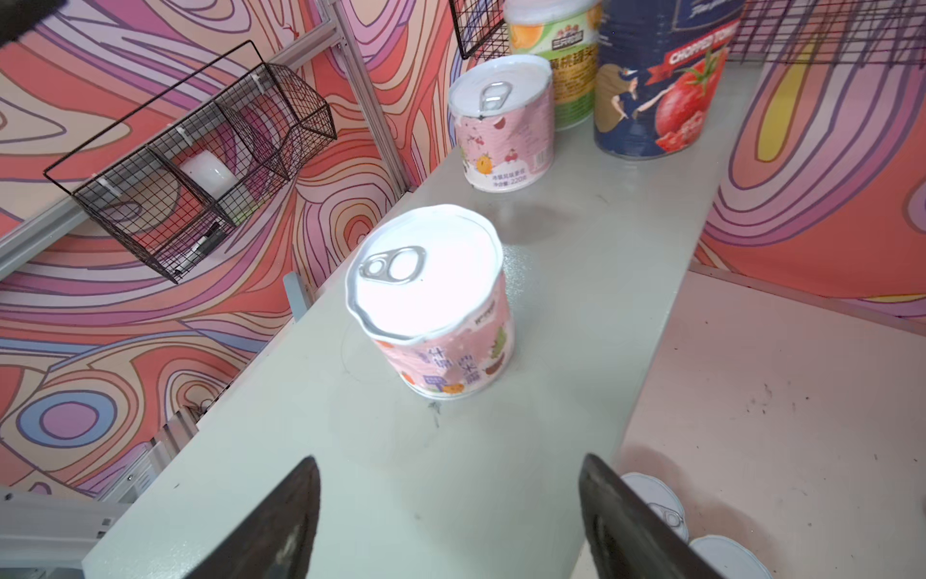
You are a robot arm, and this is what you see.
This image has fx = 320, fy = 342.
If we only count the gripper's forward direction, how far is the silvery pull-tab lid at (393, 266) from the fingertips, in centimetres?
The silvery pull-tab lid at (393, 266): 8.2 cm.
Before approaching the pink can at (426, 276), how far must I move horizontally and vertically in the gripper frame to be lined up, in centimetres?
Aligning the claw with the pink can at (426, 276) in the gripper's frame takes 0.7 cm left and 2.6 cm up.
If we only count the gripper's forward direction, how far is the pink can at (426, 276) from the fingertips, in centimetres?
The pink can at (426, 276): 7.2 cm.
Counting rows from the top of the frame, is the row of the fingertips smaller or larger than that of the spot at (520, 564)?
The row number is smaller for the fingertips.
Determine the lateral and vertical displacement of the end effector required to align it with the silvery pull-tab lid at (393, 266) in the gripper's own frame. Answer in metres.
It's 0.022 m left and 0.026 m up in the gripper's frame.
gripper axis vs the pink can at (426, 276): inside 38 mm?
Yes
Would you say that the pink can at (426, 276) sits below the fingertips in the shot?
No.
